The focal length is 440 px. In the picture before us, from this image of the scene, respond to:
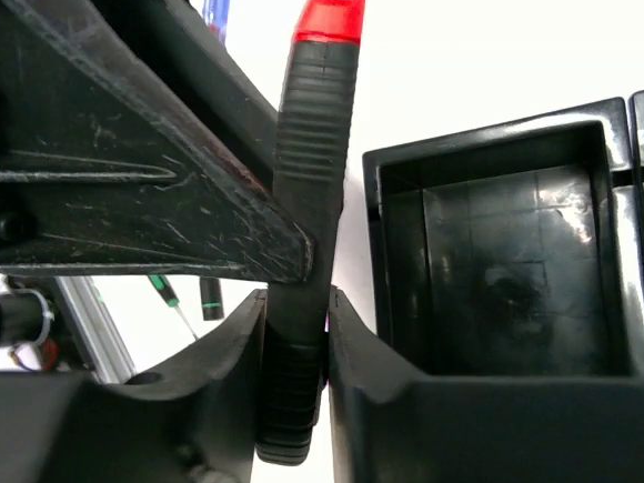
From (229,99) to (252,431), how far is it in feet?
0.298

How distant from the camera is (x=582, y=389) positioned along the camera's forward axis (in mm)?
34

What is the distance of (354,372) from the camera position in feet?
0.258

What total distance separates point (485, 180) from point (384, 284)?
0.352ft

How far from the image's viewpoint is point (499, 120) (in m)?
0.280

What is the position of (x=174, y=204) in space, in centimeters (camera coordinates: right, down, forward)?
(-3.4, -0.9, 10.1)

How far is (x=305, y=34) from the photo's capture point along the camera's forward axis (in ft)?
0.303

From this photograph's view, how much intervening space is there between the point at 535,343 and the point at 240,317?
214 millimetres

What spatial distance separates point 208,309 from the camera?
14.76 inches

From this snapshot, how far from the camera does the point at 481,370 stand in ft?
0.902

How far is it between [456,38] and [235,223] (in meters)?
0.260

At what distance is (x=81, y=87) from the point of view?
0.307ft

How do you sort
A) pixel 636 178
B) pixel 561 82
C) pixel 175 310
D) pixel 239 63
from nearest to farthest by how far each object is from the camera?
pixel 636 178, pixel 561 82, pixel 239 63, pixel 175 310

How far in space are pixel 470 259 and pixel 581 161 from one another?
0.084 m

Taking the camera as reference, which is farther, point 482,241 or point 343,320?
point 482,241

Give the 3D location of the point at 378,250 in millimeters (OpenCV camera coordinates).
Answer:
(30, 5, 232)

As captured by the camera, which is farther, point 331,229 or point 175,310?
point 175,310

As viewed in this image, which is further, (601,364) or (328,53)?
(601,364)

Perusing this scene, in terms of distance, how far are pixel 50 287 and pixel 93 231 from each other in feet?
1.592

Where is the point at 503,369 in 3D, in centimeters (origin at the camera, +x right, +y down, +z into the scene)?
(11.3, 7.9, 26.8)

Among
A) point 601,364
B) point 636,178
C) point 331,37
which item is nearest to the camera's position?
point 331,37

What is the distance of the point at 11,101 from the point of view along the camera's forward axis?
9.6cm

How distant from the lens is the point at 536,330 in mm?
260
